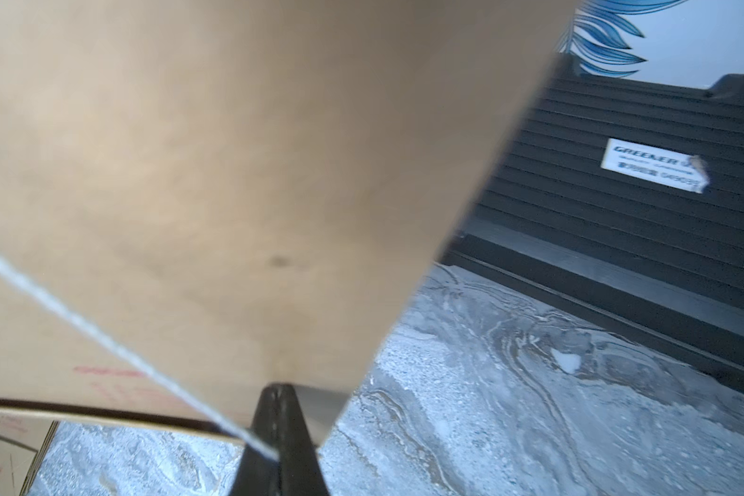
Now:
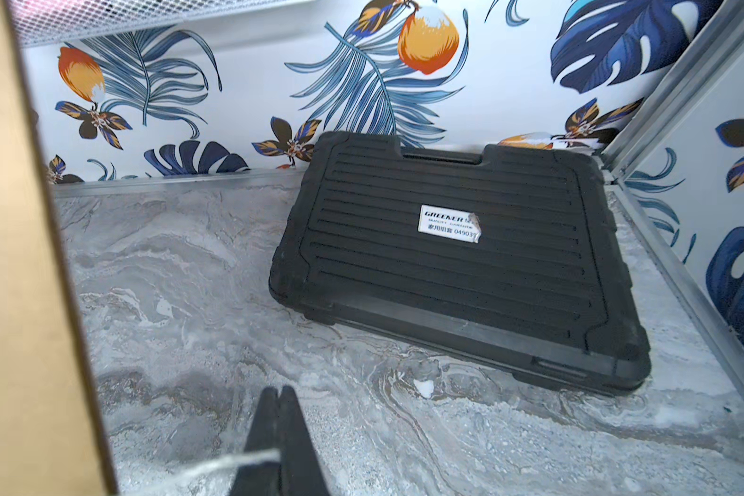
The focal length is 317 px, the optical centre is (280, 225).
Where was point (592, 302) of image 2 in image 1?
out of view
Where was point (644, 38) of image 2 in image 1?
out of view
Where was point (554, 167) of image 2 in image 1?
out of view
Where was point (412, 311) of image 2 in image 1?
[582, 260]
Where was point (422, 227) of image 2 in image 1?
[607, 164]
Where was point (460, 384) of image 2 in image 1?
[621, 369]
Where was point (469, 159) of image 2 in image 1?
[689, 92]
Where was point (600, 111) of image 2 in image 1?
out of view
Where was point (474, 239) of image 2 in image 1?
[695, 188]
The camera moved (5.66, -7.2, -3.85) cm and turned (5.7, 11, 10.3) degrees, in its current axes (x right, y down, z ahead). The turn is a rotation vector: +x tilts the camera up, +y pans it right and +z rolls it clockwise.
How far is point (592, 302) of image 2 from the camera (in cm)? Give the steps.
In image 1: out of view, so can't triangulate
Estimated depth ≈ 31.2 cm
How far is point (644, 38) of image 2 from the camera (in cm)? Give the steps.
In image 1: out of view, so can't triangulate
Estimated depth ≈ 39.9 cm
